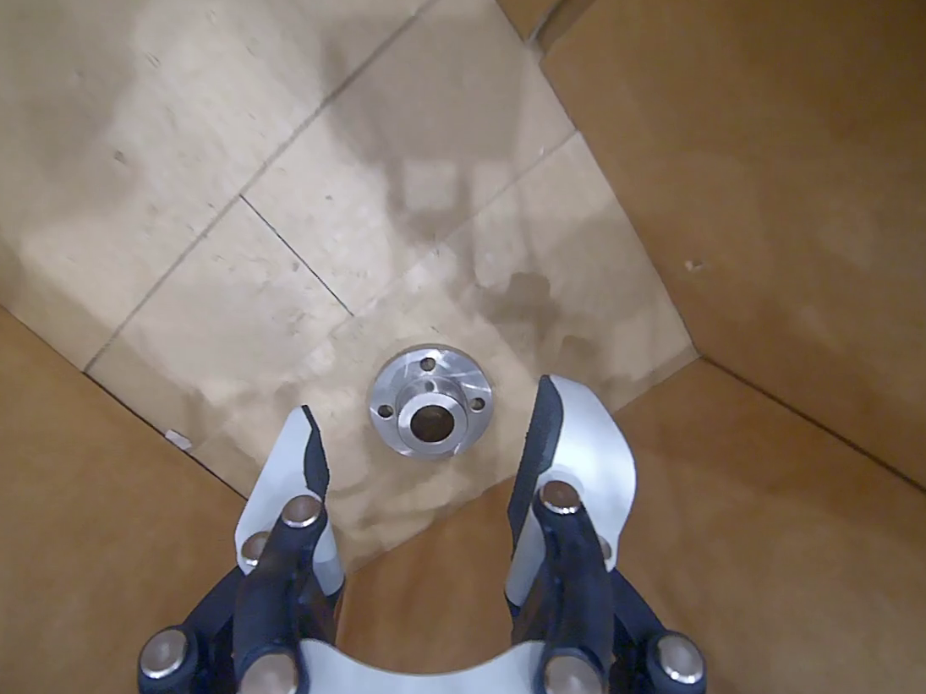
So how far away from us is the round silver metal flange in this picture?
Maybe 193 millimetres.

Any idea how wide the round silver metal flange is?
I'd put it at 58 millimetres.

